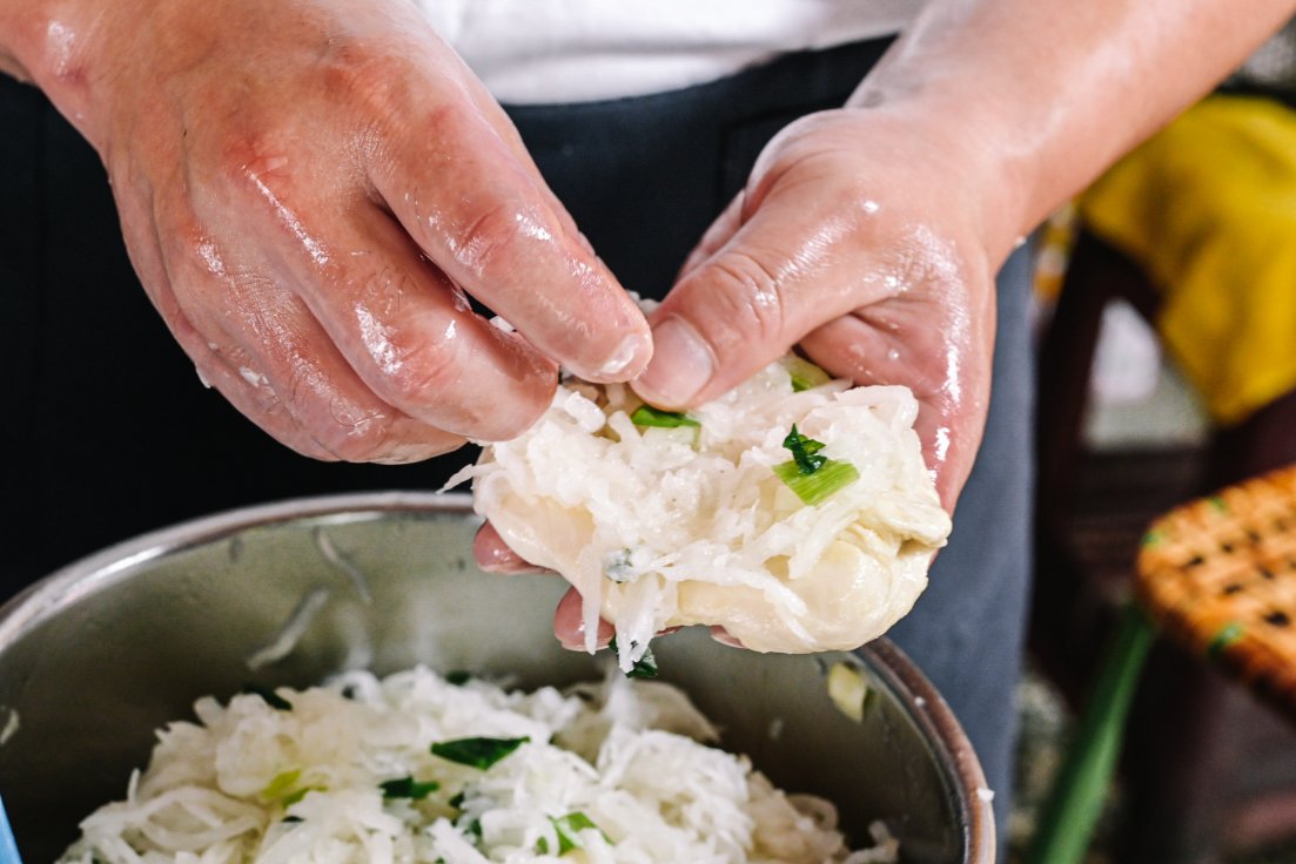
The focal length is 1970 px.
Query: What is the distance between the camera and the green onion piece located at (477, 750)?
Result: 48.2 cm.
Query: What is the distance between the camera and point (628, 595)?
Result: 42.3 cm.
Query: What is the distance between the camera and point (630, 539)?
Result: 42.4 cm.
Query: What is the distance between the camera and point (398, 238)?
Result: 39.6 cm.
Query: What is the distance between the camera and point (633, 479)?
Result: 43.5 cm.
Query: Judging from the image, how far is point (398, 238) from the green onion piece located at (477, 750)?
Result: 14.5 cm.
